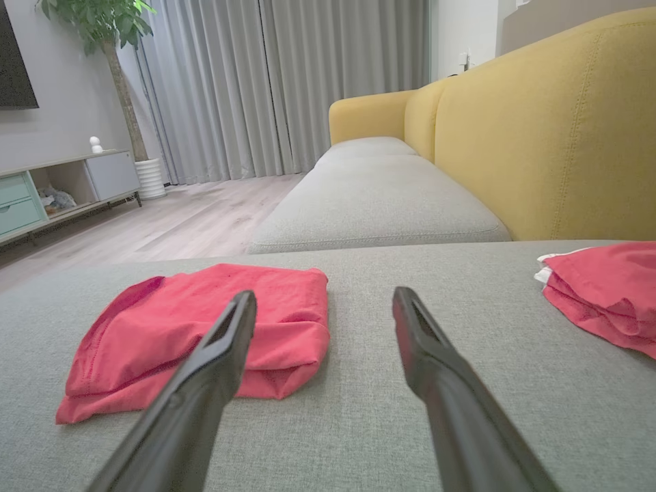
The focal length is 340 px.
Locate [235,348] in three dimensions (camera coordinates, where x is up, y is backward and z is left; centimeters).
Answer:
(-2.7, -8.5, 2.4)

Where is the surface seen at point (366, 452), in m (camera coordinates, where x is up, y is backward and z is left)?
(-0.125, -0.195, -0.024)

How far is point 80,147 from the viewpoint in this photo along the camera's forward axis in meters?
2.835

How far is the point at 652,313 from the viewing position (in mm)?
227

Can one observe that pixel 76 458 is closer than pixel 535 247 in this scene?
Yes

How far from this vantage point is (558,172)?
578mm

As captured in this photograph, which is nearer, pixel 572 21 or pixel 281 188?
pixel 572 21

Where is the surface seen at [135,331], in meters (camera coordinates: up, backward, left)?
(-0.069, -0.260, 0.154)

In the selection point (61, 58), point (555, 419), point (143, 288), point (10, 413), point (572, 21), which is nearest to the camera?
point (555, 419)

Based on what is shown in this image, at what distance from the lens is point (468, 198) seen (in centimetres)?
81.0

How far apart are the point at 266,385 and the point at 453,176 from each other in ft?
3.825

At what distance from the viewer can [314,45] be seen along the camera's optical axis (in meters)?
3.469

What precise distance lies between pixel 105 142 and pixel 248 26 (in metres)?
1.790

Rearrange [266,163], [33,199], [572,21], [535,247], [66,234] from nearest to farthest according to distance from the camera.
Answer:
[535,247] → [572,21] → [33,199] → [66,234] → [266,163]

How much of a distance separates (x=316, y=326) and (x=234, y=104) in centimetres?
394.7

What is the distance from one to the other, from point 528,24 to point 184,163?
3.623 metres

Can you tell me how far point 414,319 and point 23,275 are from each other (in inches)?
89.62

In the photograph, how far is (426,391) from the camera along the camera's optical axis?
0.256 ft

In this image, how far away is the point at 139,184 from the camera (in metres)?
3.025

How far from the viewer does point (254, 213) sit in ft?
7.706

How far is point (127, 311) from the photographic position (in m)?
0.298

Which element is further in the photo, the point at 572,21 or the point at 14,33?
the point at 14,33

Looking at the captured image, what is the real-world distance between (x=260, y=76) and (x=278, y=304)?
3.843 m
